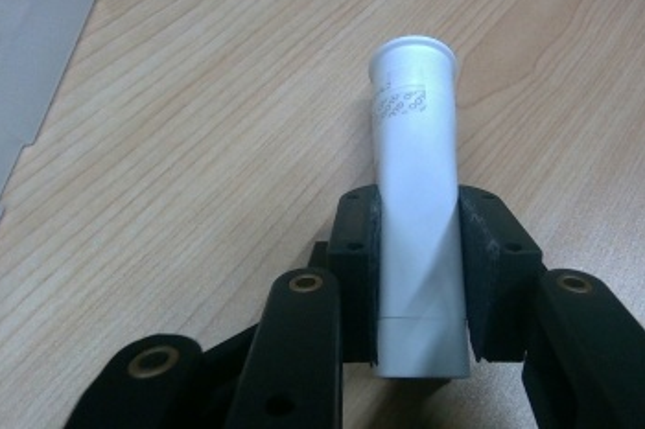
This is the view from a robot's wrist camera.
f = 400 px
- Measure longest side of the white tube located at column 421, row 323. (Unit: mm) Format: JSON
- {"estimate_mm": 79}
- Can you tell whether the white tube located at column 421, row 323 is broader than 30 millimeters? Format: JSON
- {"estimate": false}
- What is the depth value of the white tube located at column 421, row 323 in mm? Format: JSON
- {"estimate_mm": 83}
